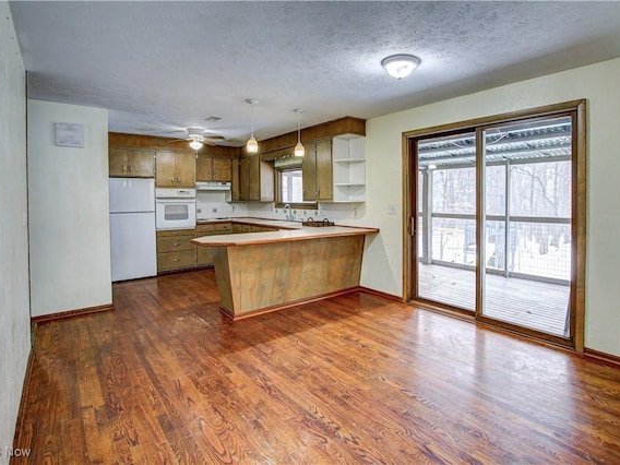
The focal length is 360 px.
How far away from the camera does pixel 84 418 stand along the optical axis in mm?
2247

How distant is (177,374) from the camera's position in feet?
9.11

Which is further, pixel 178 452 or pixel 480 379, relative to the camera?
pixel 480 379

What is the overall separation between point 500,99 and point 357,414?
317 cm

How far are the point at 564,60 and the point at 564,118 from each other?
60 centimetres

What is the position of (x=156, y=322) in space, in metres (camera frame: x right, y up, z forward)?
(-1.66, -0.98, 3.98)

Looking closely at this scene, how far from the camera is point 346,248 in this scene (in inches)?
195

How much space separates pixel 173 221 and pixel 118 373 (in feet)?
13.0

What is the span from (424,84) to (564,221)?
9.52 feet

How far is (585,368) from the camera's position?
2.80 metres

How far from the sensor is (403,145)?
14.7 feet

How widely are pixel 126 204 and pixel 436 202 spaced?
5.60m

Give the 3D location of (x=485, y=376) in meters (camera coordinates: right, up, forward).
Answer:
(1.32, -1.08, 2.69)

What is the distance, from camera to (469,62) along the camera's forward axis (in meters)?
2.91

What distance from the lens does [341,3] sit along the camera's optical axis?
6.87 feet

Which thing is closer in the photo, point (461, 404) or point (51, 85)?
point (461, 404)

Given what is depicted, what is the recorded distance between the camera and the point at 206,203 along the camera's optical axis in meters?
7.51

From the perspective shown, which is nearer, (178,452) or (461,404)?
(178,452)

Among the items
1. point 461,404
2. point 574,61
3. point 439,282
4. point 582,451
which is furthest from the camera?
point 439,282

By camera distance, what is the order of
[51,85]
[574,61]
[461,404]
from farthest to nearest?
[51,85], [574,61], [461,404]

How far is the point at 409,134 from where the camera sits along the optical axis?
14.4 ft

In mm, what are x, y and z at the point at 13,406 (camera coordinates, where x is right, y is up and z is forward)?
(-1623, -955, 2035)

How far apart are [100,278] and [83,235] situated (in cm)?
56
